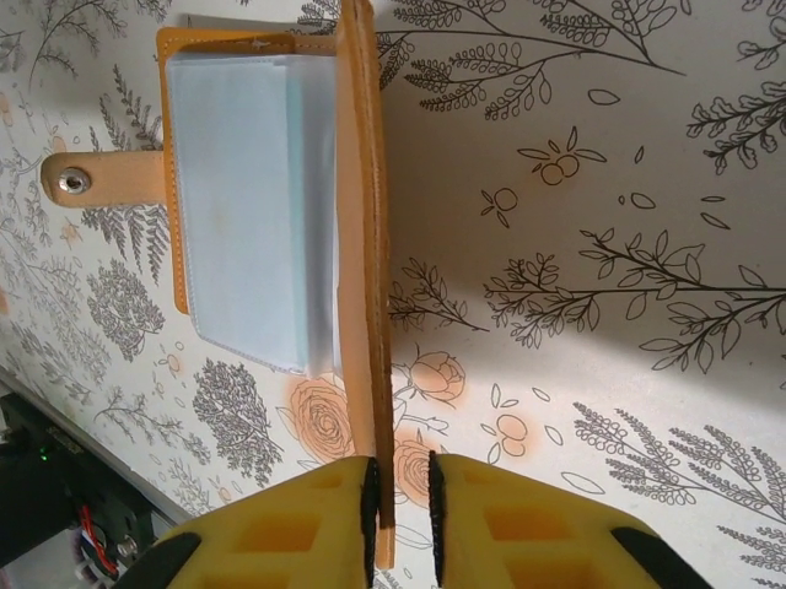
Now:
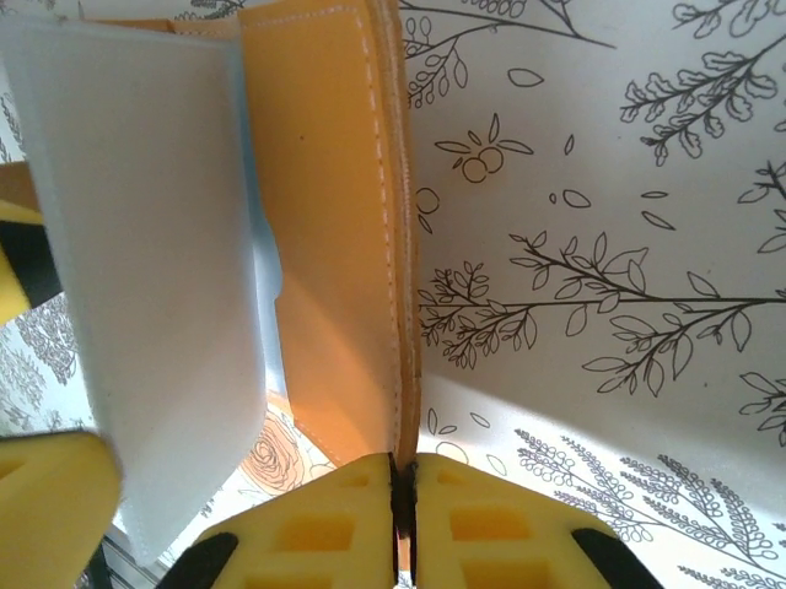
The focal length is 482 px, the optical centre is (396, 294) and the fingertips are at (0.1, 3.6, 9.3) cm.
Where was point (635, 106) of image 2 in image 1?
[700, 124]
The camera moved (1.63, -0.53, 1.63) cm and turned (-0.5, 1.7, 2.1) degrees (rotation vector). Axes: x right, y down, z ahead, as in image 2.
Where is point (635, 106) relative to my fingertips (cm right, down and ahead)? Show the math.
Same point in image 1: (700, 124)
Lens distortion: small
Without the rotation = (700, 124) rotated by (0.5, -1.7, -2.1) degrees = (675, 112)
Disparity in x = 675 - 635 = 40 px
Pixels from centre = 675 - 396 = 279 px
Depth = (focal length · move right - pixels from centre · move ahead) / disparity = (482 · 1.63 - 279 · 1.63) / 40 = (785.66 - 454.77) / 40 = 330.89 / 40 = 8.3 cm
Right of the camera = (x - centre x) · depth / focal length = (635 - 396) · 8.3 / 482 = 4.1 cm
Down from the camera = (y - centre y) · depth / focal length = (106 - 294) · 8.3 / 482 = -3.2 cm
Offset = (right, down, depth) - fingertips = (4.1, -3.2, 8.3) - (0.1, 3.6, 9.3) = (4.0, -6.8, -1.0) cm
Between the fingers? no
